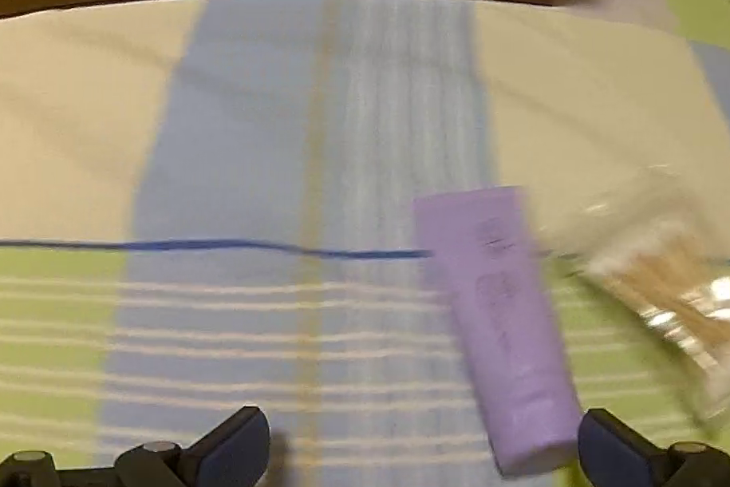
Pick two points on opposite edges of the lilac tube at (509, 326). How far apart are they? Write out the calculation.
Real size ~ 3.0 cm
Edges: (461, 340), (554, 314)
Apparent size = sqrt((554 - 461)**2 + (340 - 314)**2) = 97 px
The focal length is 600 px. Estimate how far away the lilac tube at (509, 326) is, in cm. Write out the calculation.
Depth = focal length * real size / apparent size = 600 * 3.0 / 97 = 18.6 cm
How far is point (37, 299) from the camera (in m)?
0.17
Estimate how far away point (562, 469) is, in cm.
17.8
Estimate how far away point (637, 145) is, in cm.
26.3
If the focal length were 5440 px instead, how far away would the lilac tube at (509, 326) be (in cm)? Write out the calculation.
Depth = focal length * real size / apparent size = 5440 * 3.0 / 97 = 168.2 cm
